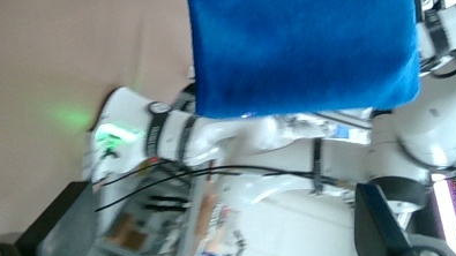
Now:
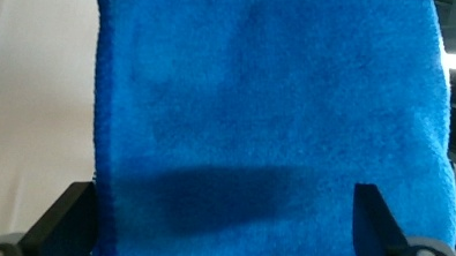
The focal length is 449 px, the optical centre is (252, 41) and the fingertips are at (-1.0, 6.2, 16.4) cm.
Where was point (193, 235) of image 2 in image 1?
[243, 35]
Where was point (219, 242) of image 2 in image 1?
[259, 39]
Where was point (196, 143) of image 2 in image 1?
out of view
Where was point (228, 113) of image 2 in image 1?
out of view
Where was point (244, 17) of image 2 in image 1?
out of view
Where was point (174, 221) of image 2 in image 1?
[232, 27]
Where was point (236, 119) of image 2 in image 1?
out of view
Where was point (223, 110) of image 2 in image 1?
out of view
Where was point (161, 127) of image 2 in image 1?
out of view
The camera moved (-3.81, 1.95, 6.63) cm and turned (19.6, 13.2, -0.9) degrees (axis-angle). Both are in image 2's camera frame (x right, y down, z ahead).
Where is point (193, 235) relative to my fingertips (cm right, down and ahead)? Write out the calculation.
Same point in image 1: (243, 35)
Lens distortion: small
Without the rotation = (243, 35) rotated by (-19.6, -13.2, 0.9) degrees = (131, 196)
Disparity in x = 131 - 193 = -62 px
Pixels from centre = 131 - 252 = -121 px
Depth = (focal length * move right - pixels from centre * move ahead) / disparity = (449 * (-3.81) - (-121) * 6.63) / (-62) = (-1710.69 - (-802.23)) / (-62) = -908.46 / (-62) = 14.7 cm
Right of the camera = (x - centre x) * depth / focal length = (193 - 252) * 14.7 / 449 = -1.9 cm
Down from the camera = (y - centre y) * depth / focal length = (235 - 41) * 14.7 / 449 = 6.4 cm
Offset = (right, down, depth) - fingertips = (-1.9, 6.4, 14.7) - (-1.0, 6.2, 16.4) = (-0.9, 0.2, -1.7) cm
Would the fingertips close on that exact spot? yes
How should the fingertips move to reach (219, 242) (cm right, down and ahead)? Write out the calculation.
Same point in image 1: (259, 39)
Lens distortion: small
Without the rotation = (259, 39) rotated by (-19.6, -13.2, 0.9) degrees = (149, 201)
Disparity in x = 149 - 219 = -70 px
Pixels from centre = 149 - 252 = -103 px
Depth = (focal length * move right - pixels from centre * move ahead) / disparity = (449 * (-3.81) - (-103) * 6.63) / (-70) = (-1710.69 - (-682.89)) / (-70) = -1027.8 / (-70) = 14.7 cm
Right of the camera = (x - centre x) * depth / focal length = (219 - 252) * 14.7 / 449 = -1.1 cm
Down from the camera = (y - centre y) * depth / focal length = (242 - 41) * 14.7 / 449 = 6.6 cm
Offset = (right, down, depth) - fingertips = (-1.1, 6.6, 14.7) - (-1.0, 6.2, 16.4) = (-0.1, 0.4, -1.7) cm
Would the fingertips close on that exact spot? yes
